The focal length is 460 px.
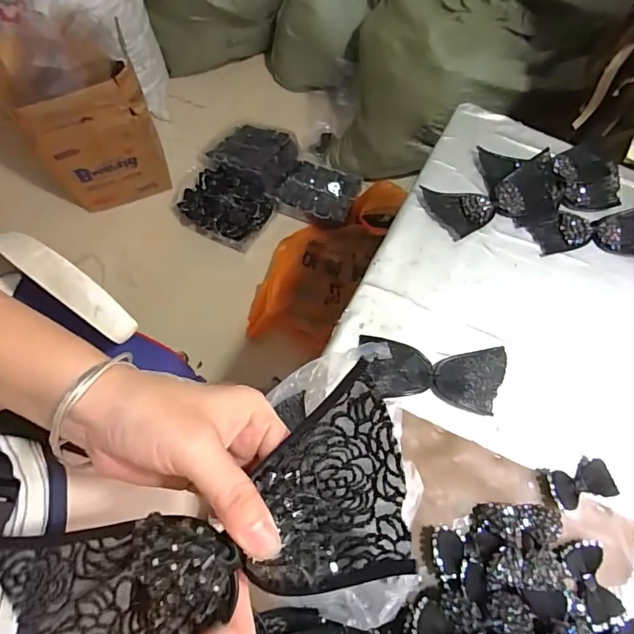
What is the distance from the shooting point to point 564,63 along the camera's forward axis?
1.34 metres

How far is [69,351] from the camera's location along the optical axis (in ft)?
0.80

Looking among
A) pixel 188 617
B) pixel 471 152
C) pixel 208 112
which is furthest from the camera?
pixel 208 112

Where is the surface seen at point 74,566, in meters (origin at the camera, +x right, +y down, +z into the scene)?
(-0.123, 0.126, 0.231)

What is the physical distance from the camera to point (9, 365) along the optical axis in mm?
239

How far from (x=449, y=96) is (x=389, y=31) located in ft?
0.79

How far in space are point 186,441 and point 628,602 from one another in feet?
2.00

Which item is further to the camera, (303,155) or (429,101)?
(303,155)

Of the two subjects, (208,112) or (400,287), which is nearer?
(400,287)

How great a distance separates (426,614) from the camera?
0.48 meters

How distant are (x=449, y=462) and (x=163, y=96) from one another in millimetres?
1557

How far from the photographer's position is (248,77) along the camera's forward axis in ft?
5.44

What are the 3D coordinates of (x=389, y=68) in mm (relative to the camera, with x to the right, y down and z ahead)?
(201, -692, 1273)

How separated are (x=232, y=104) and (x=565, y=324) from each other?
1438mm

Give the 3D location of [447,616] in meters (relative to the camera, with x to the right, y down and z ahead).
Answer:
(0.139, 0.319, 0.487)

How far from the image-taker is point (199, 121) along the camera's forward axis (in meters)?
1.65

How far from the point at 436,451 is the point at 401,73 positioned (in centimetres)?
107.3

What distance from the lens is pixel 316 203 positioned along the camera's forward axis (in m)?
1.46

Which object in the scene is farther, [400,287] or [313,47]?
[313,47]

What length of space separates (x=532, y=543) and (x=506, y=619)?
0.324 ft

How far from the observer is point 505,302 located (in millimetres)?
675

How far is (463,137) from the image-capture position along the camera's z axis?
767 mm

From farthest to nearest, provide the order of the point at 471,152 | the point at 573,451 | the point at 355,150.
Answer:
the point at 355,150, the point at 471,152, the point at 573,451
